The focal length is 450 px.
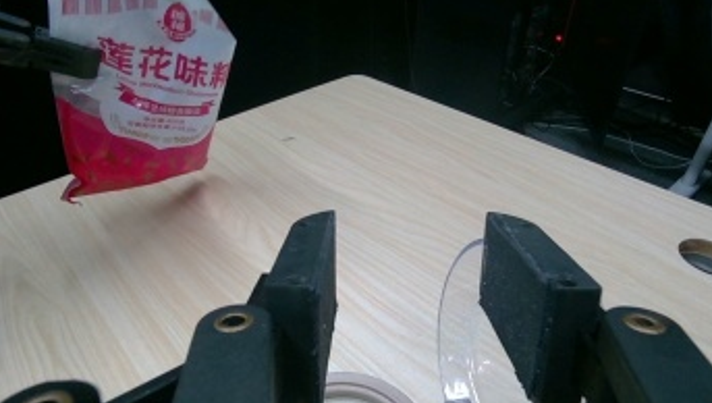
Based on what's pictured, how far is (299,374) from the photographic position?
0.248 feet

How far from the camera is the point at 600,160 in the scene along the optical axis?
1665 millimetres

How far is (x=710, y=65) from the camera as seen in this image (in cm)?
148.7

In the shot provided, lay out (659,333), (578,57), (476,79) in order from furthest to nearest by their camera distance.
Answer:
(578,57) → (476,79) → (659,333)

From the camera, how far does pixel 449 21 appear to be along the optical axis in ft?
5.126

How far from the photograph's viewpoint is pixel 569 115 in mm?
1907

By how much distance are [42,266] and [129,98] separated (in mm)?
170

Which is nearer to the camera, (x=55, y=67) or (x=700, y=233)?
(x=55, y=67)

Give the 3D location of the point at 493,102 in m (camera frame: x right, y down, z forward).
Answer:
(0.506, -0.363, 1.659)

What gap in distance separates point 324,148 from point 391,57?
3.984 ft

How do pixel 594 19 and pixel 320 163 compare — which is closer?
pixel 320 163

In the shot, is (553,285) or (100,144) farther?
(100,144)

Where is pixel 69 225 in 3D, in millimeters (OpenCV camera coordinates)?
(-277, 23, 442)

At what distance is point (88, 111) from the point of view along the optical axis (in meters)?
0.360

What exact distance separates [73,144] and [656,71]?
2100mm

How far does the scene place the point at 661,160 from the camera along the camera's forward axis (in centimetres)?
165.7

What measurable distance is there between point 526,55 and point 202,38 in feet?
5.687

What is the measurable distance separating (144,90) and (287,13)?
1.125 metres

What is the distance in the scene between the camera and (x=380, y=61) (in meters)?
1.647

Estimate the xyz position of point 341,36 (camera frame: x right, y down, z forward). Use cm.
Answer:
(-4.7, -54.7, 152.1)

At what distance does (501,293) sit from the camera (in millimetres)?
92

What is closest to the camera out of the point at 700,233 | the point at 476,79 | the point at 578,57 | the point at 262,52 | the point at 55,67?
the point at 55,67

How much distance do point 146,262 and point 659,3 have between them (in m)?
1.968
